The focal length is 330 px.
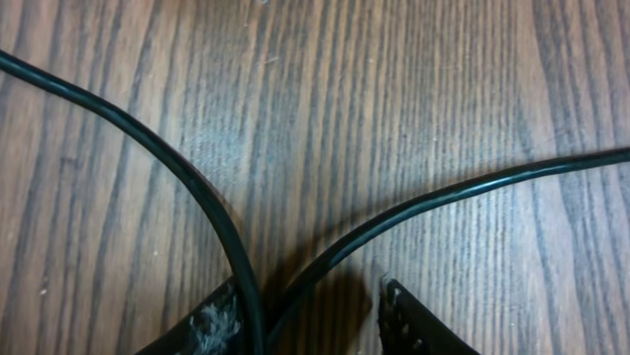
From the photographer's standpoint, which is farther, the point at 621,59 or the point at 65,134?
the point at 621,59

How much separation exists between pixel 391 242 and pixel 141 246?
76 mm

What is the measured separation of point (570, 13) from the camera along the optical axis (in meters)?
0.118

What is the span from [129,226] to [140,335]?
0.032 m

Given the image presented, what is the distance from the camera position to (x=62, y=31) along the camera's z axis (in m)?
0.098

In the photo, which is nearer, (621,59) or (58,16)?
(58,16)

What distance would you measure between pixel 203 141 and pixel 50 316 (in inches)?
2.56

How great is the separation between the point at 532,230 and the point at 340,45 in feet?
0.296

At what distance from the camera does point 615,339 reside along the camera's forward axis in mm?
111

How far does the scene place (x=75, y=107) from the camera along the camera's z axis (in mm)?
97

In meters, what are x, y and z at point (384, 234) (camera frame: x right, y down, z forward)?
(0.022, 0.018, 0.105)

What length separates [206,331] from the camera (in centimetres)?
6.3

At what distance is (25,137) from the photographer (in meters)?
0.095

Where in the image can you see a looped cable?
(520, 176)

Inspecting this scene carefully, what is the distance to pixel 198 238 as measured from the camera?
0.323ft

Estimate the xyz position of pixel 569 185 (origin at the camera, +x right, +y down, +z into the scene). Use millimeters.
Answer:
(90, 3, 113)

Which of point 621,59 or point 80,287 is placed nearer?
point 80,287

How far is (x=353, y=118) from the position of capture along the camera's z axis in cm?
10.6
